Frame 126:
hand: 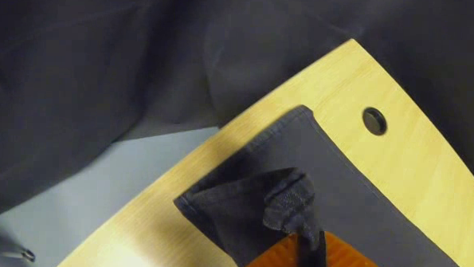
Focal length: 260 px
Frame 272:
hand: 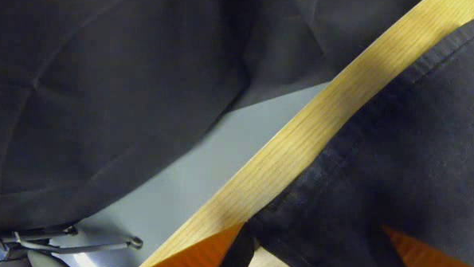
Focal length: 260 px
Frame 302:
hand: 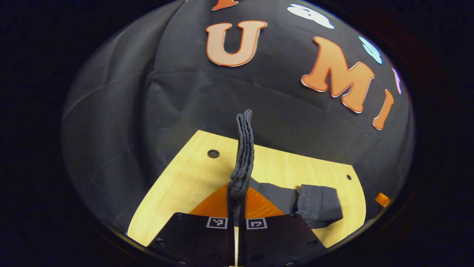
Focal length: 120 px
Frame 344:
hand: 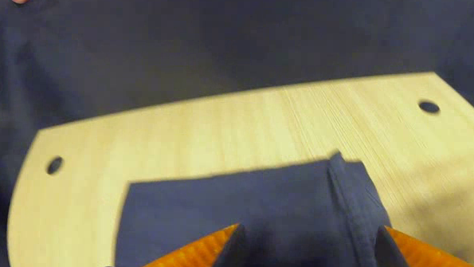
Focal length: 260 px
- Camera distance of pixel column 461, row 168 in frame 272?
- Its depth is about 10.5 cm.
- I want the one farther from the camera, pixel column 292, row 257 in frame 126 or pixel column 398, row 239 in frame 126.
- Pixel column 398, row 239 in frame 126 sits farther back.
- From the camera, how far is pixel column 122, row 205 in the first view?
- The camera is 91.6 cm from pixel column 122, row 205 in the first view.
